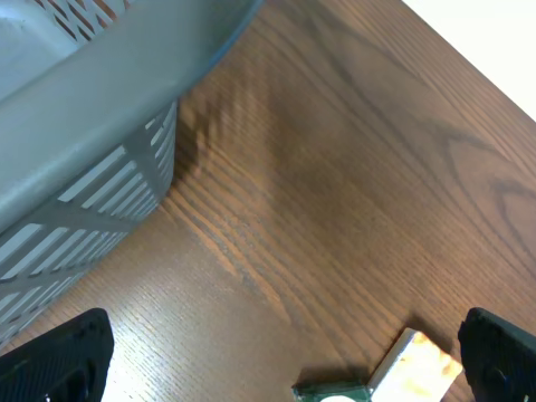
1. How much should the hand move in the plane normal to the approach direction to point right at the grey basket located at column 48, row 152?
Move the gripper 5.1 centimeters to the left and 4.7 centimeters up.
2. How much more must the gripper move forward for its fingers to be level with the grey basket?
0.5 centimeters in the pointing direction.
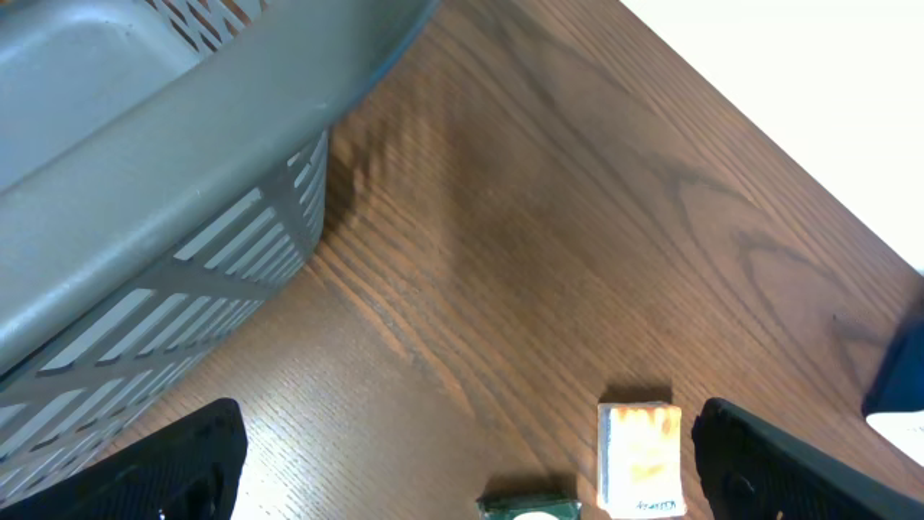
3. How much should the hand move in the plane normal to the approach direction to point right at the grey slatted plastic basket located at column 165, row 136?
Move the gripper 5.1 centimeters to the left and 5.6 centimeters up.
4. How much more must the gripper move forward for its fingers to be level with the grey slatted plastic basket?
1.1 centimeters in the pointing direction.
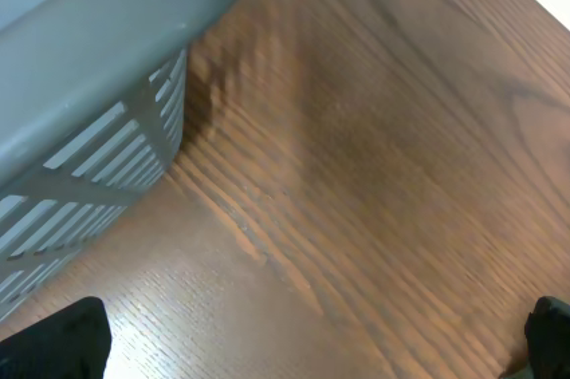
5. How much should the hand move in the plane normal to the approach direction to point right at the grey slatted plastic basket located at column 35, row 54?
Move the gripper 5.1 centimeters to the left and 5.6 centimeters up.
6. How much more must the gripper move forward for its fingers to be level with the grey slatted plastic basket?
1.1 centimeters in the pointing direction.
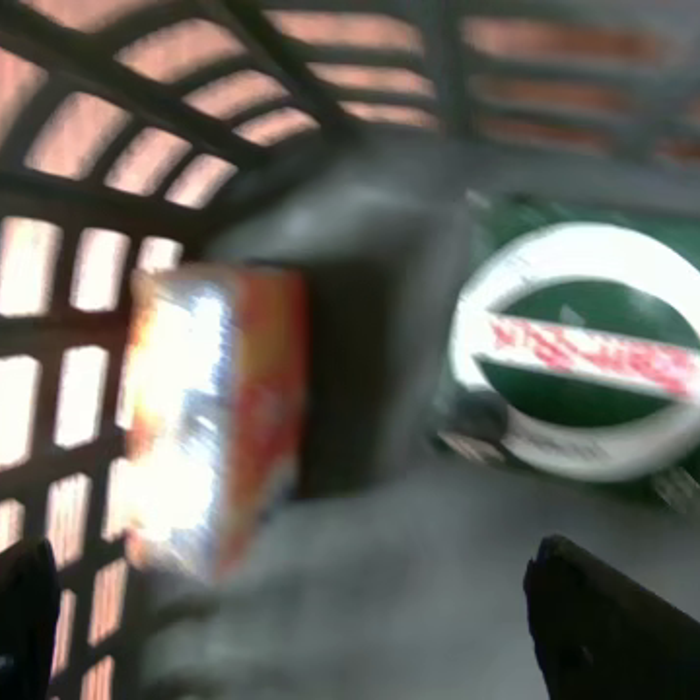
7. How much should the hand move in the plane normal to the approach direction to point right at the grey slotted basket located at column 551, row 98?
Move the gripper 5.0 centimeters to the right and 6.3 centimeters up.
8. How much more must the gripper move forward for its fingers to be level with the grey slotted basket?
5.4 centimeters in the pointing direction.
